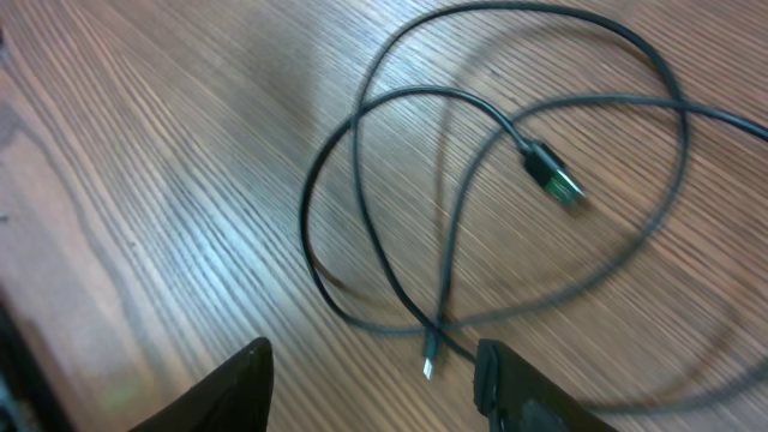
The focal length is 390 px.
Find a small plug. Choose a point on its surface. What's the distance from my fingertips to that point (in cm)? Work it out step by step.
Where the fingertips would meet: at (379, 358), depth ≈ 9.5 cm
Small plug: at (543, 163), depth ≈ 17.5 cm
Ahead = object depth − fingertip depth = 17.5 − 9.5 = 8.0 cm
Right of the fingertips ≈ 7.3 cm
Down from the fingertips ≈ -5.8 cm
Straight-line distance = √(ahead² + right² + down²) = √(8.0² + 7.3² + (-5.8)²) = 12.3 cm
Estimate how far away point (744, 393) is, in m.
0.150
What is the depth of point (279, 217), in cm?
23.0
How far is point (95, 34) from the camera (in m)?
0.299
